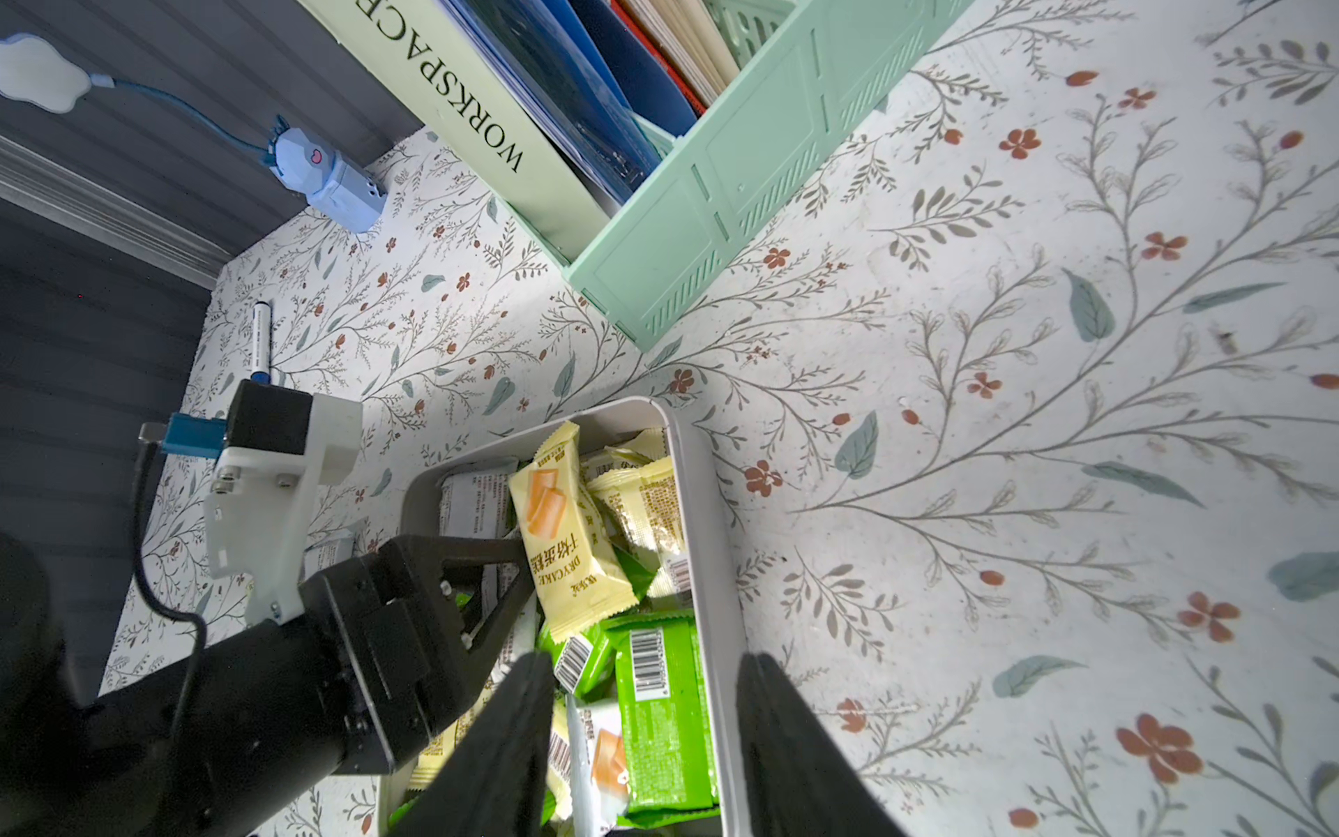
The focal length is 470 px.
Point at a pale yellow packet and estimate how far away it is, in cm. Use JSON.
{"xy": [583, 588], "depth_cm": 21.2}
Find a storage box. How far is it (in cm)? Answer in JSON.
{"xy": [611, 423], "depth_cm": 25.8}
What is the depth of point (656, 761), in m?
0.190
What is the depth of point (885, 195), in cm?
27.1
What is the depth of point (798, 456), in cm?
24.9
